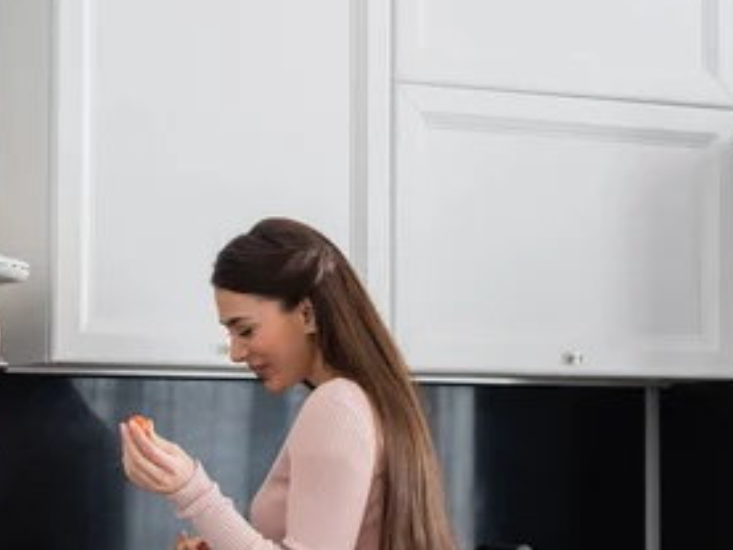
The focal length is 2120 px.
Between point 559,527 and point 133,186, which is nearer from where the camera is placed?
point 133,186

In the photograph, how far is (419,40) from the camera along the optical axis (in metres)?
3.52

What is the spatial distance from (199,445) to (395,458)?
905 millimetres

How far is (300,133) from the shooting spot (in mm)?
3435

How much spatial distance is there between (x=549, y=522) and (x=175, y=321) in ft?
3.26

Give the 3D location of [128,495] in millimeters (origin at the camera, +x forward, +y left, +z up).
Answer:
(3622, 410, -381)

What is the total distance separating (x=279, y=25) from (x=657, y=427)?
46.3 inches

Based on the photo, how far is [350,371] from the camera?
290 centimetres

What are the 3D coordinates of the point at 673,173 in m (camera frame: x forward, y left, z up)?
(3.72, -0.53, 0.18)

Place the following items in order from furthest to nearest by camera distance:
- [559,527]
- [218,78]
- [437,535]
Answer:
[559,527]
[218,78]
[437,535]

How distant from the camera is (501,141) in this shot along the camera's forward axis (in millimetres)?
3577

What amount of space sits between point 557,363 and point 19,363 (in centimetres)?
90

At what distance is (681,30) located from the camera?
3.73m

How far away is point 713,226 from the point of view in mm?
3759

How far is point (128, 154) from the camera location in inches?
130

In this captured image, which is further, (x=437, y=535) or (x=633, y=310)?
(x=633, y=310)

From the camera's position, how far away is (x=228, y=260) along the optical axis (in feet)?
9.70

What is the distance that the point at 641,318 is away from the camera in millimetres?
3685

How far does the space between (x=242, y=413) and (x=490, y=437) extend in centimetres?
50

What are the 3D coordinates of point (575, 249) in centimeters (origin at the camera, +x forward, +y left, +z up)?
(363, -35, 4)

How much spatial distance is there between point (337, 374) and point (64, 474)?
32.6 inches

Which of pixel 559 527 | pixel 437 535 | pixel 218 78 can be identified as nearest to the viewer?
pixel 437 535

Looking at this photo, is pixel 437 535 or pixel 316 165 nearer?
pixel 437 535
